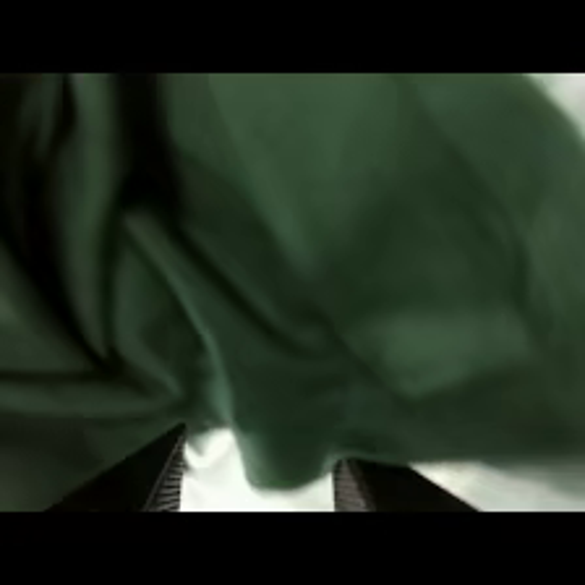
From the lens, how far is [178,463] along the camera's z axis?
0.177 meters

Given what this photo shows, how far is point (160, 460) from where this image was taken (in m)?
0.160

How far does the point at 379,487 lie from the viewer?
0.486 feet

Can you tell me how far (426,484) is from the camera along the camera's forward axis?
145 millimetres

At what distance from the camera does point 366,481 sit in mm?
155
